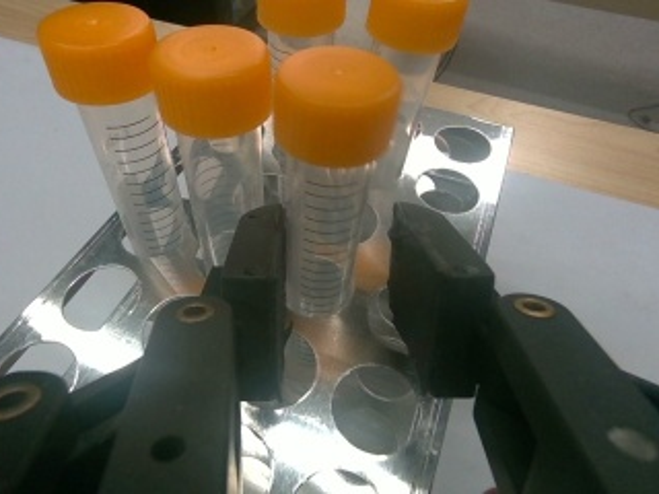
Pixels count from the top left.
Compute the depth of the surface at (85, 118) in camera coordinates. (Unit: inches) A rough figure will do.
3 in
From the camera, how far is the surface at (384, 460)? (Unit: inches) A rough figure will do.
3 in
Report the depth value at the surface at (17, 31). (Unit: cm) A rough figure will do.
37 cm
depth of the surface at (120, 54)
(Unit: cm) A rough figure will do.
8 cm
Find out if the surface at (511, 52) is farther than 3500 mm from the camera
no
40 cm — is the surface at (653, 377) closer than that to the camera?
yes
